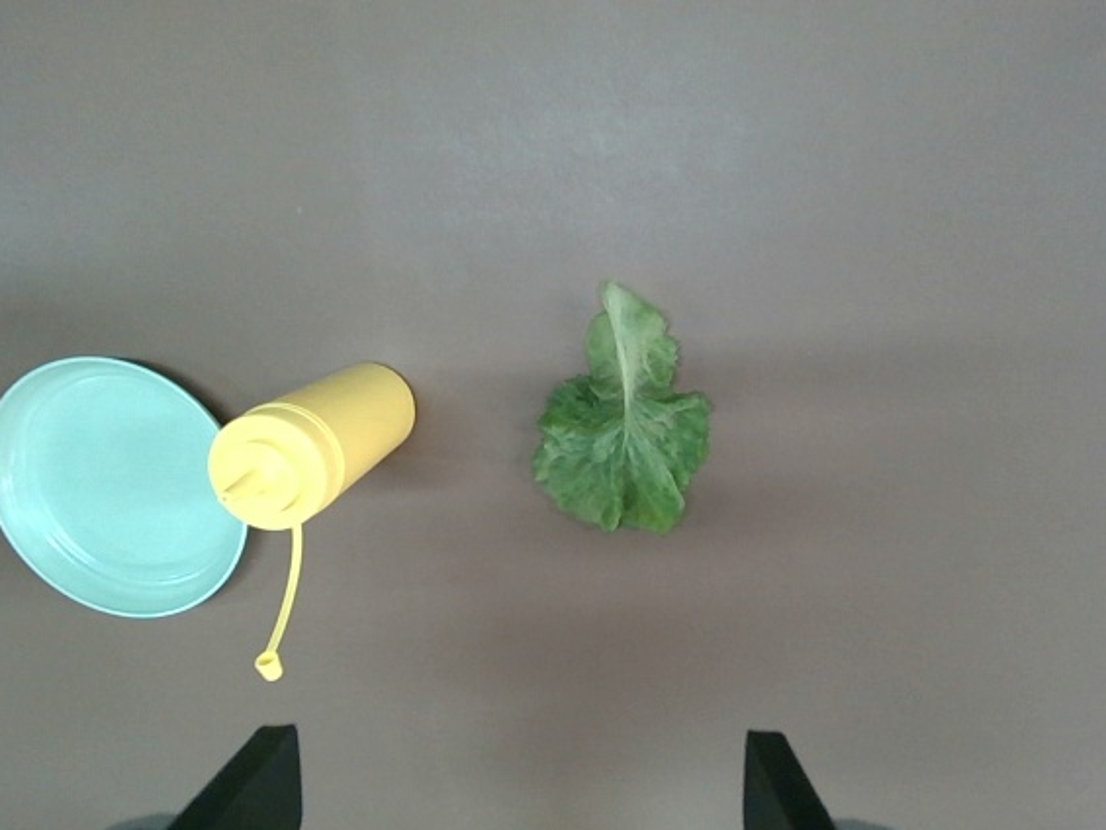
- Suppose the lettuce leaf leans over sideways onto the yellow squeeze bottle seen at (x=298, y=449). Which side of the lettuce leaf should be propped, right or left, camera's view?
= left
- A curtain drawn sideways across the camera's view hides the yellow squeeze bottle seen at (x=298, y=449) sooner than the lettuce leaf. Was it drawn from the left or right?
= left
